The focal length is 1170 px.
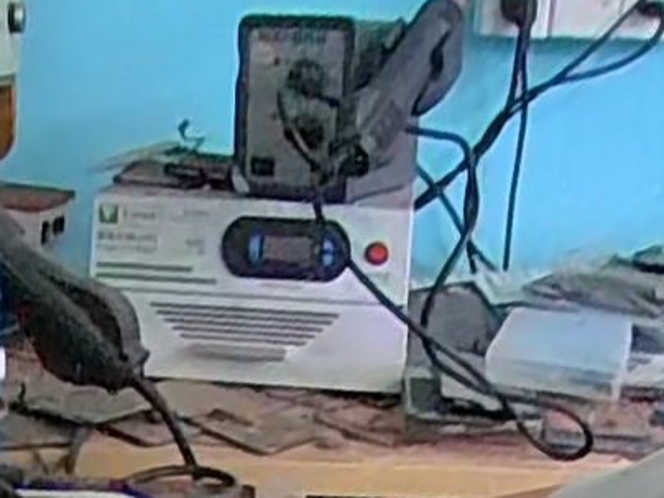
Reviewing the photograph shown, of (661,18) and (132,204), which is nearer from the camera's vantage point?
(132,204)

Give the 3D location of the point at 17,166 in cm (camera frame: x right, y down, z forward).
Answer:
(-33.8, -8.9, 124.2)

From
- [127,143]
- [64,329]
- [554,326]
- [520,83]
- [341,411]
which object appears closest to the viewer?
[64,329]

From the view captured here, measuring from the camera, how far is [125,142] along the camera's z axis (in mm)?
1482

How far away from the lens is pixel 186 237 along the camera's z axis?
0.88m

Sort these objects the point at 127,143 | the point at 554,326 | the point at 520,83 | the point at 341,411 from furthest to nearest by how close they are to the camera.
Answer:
the point at 127,143
the point at 520,83
the point at 554,326
the point at 341,411

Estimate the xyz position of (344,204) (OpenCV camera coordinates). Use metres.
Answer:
(0.008, -0.032, 0.856)

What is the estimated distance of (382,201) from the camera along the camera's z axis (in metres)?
0.87

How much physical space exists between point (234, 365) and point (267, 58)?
22.7 centimetres

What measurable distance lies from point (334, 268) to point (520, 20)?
430 millimetres

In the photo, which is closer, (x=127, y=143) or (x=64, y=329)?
(x=64, y=329)

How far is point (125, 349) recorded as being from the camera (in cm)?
62.4

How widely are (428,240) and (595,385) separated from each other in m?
0.35

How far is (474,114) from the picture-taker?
1197 mm

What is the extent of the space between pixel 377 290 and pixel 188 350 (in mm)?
149

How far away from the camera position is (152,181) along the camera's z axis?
90.7 centimetres

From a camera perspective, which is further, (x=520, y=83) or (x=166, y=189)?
(x=520, y=83)

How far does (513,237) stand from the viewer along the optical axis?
1.16m

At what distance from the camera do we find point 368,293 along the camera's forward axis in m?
0.88

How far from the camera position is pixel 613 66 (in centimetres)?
117.5

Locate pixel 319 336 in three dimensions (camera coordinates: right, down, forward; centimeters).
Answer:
(-1.0, 6.6, 88.1)

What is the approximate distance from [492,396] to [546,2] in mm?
497

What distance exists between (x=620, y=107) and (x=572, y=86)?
0.05 metres
